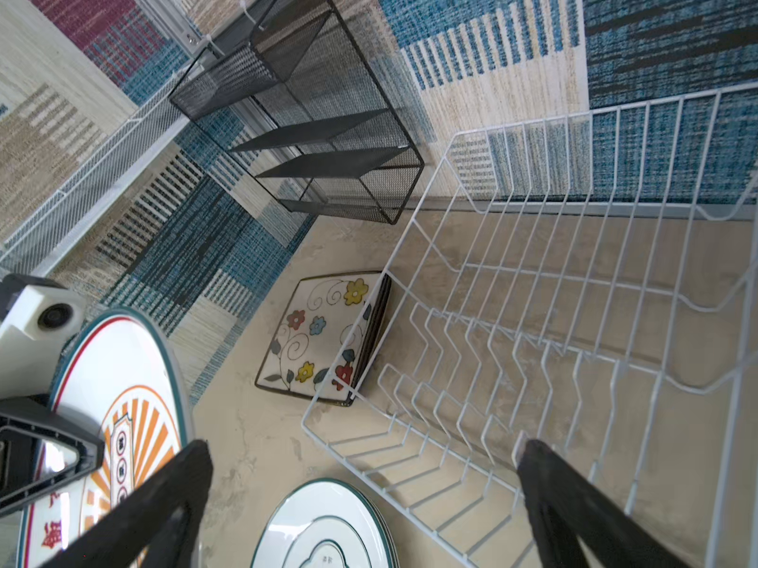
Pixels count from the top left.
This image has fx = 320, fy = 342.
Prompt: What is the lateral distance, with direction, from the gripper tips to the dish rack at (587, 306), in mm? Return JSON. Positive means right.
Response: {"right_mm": 260}

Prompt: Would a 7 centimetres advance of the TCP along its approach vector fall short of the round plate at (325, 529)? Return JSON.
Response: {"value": true}

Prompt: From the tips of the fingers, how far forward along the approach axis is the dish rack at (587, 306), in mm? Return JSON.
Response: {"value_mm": 267}

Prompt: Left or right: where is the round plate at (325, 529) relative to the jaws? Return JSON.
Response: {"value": "left"}

